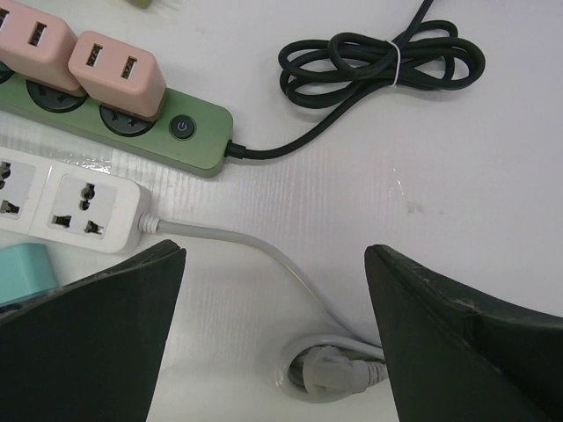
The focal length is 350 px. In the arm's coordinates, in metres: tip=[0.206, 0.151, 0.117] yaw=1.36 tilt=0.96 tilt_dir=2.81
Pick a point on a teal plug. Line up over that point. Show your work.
Teal plug: at (26, 272)
Going straight down, the gripper lands at: (251, 244)
Offset right in the image ~ -0.138 m
Offset up in the image ~ -0.017 m
Image right, in the arm's axes = (cos(yaw), sin(yaw)) = (cos(1.36), sin(1.36)) = (0.209, 0.978)
Image up, in the arm's axes = (-sin(yaw), cos(yaw)) = (-0.978, 0.209)
Move = offset right * image right + offset up * image up = -0.138 * (0.209, 0.978) + (-0.017) * (-0.978, 0.209) = (-0.012, -0.139) m
Target = tip + move = (0.206, 0.151) + (-0.012, -0.139) = (0.194, 0.012) m
Distance to move = sqrt((-0.012)**2 + (-0.139)**2) = 0.140 m
Lined up to begin with (within 0.02 m)? 0.140 >= 0.02, so no
